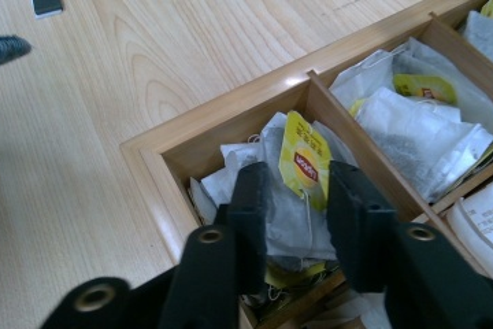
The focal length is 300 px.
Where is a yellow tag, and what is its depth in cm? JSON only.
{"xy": [422, 85], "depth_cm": 13.6}
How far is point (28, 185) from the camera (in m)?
0.180
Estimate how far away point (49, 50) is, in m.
0.225
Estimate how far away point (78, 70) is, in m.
0.217
